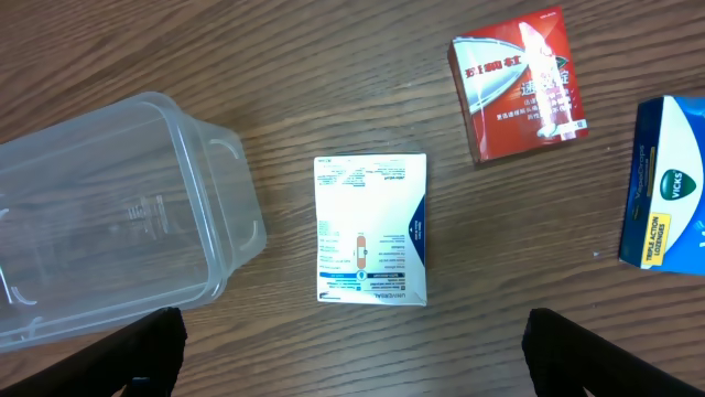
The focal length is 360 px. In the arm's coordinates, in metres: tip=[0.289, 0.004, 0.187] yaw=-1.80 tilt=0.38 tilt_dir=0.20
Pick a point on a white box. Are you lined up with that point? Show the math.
White box: pixel (370, 229)
Going straight down, the gripper lands at: (388, 227)
Error right in the image: about -0.012 m
Error up in the image: about -0.002 m
Image right, in the arm's axes = (cos(yaw), sin(yaw)) = (cos(-1.80), sin(-1.80)) = (-0.227, -0.974)
Image up, in the arm's axes = (-sin(yaw), cos(yaw)) = (0.974, -0.227)
Move = error right * image right + error up * image up = -0.012 * (-0.227, -0.974) + (-0.002) * (0.974, -0.227) = (0.001, 0.012) m
Goal = tip + move = (0.289, 0.004) + (0.001, 0.012) = (0.290, 0.016) m
Length of the move = sqrt(0.001^2 + 0.012^2) = 0.012 m
Lined up (within 0.02 m)? 0.012 < 0.02, so yes
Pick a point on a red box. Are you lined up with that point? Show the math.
Red box: pixel (518, 82)
Going straight down, the gripper lands at: (388, 227)
Error right in the image: about 0.086 m
Error up in the image: about 0.100 m
Image right, in the arm's axes = (cos(yaw), sin(yaw)) = (cos(-1.80), sin(-1.80)) = (-0.227, -0.974)
Image up, in the arm's axes = (-sin(yaw), cos(yaw)) = (0.974, -0.227)
Move = error right * image right + error up * image up = 0.086 * (-0.227, -0.974) + 0.100 * (0.974, -0.227) = (0.078, -0.106) m
Goal = tip + move = (0.289, 0.004) + (0.078, -0.106) = (0.367, -0.102) m
Length of the move = sqrt(0.078^2 + (-0.106)^2) = 0.132 m
Lined up (within 0.02 m)? 0.132 >= 0.02, so no
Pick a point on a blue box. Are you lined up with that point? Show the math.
Blue box: pixel (666, 181)
Going straight down, the gripper lands at: (388, 227)
Error right in the image: about 0.178 m
Error up in the image: about 0.035 m
Image right, in the arm's axes = (cos(yaw), sin(yaw)) = (cos(-1.80), sin(-1.80)) = (-0.227, -0.974)
Image up, in the arm's axes = (-sin(yaw), cos(yaw)) = (0.974, -0.227)
Move = error right * image right + error up * image up = 0.178 * (-0.227, -0.974) + 0.035 * (0.974, -0.227) = (-0.006, -0.181) m
Goal = tip + move = (0.289, 0.004) + (-0.006, -0.181) = (0.283, -0.177) m
Length of the move = sqrt((-0.006)^2 + (-0.181)^2) = 0.181 m
Lined up (within 0.02 m)? 0.181 >= 0.02, so no
